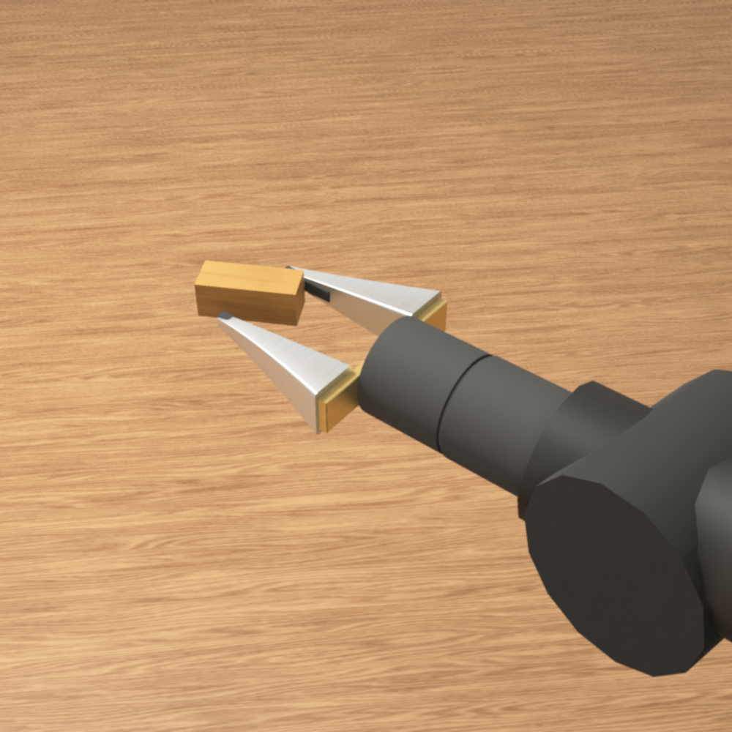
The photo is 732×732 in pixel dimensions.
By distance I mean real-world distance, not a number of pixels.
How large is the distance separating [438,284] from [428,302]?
166.0 centimetres

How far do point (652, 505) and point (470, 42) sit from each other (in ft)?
9.727

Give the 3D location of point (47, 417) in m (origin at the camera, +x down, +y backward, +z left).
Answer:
(0.092, -2.001, 0.567)

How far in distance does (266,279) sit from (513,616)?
108.1 centimetres

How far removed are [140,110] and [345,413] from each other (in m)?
2.531

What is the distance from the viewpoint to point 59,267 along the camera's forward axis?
2384 mm

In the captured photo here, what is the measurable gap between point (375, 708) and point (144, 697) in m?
0.317

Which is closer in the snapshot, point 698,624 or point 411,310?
point 698,624

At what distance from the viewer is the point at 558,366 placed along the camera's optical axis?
207.6cm

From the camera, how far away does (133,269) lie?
93.38 inches

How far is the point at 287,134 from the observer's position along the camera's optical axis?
2.840 metres

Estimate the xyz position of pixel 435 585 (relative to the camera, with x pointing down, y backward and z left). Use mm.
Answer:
(327, -1675, -104)

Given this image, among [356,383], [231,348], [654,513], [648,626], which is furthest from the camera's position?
[231,348]

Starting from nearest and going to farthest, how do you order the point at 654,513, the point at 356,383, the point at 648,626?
1. the point at 654,513
2. the point at 648,626
3. the point at 356,383

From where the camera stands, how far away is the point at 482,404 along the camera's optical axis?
0.566 meters

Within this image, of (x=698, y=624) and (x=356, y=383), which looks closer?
(x=698, y=624)

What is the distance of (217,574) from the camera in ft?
5.586

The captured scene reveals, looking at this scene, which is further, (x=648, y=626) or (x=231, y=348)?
(x=231, y=348)

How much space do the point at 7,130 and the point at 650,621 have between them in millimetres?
2713

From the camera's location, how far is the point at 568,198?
255.5 cm

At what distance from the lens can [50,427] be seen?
1.979 meters

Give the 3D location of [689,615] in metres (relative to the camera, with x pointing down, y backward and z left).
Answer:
(0.107, -0.481, -0.139)

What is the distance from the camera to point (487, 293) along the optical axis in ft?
7.439
